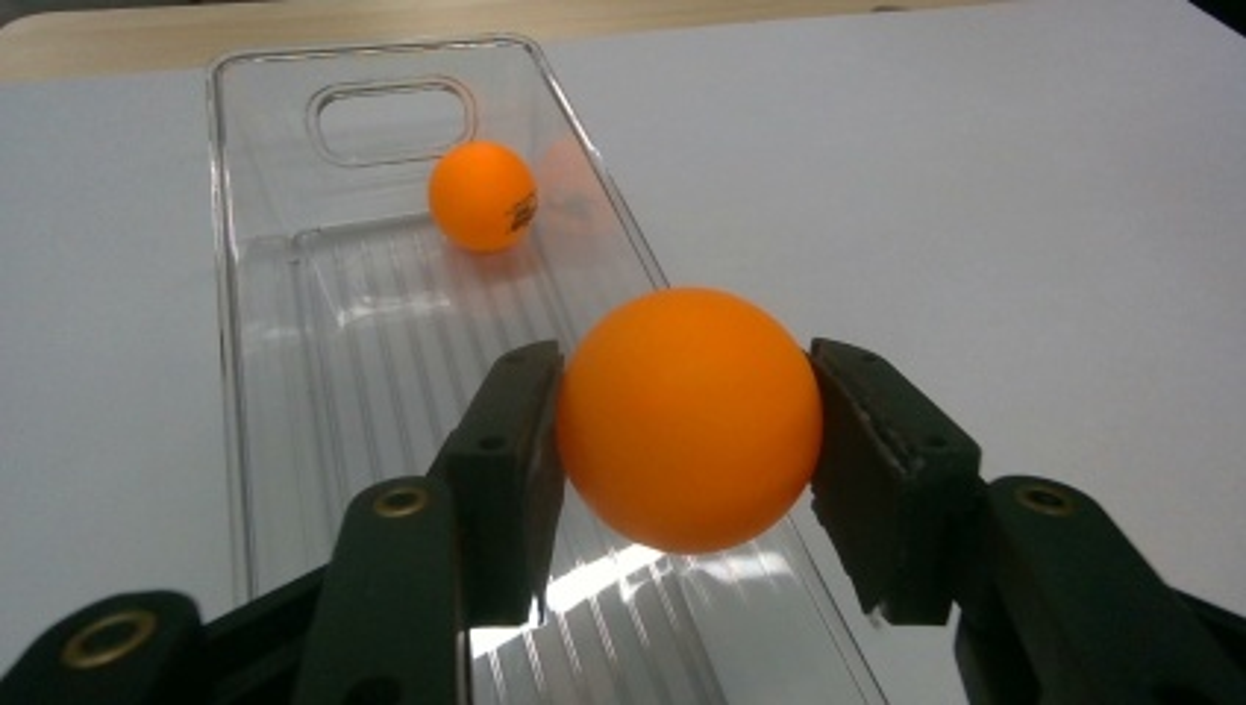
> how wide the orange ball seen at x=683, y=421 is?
~34 mm
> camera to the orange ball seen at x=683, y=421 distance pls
~71 mm
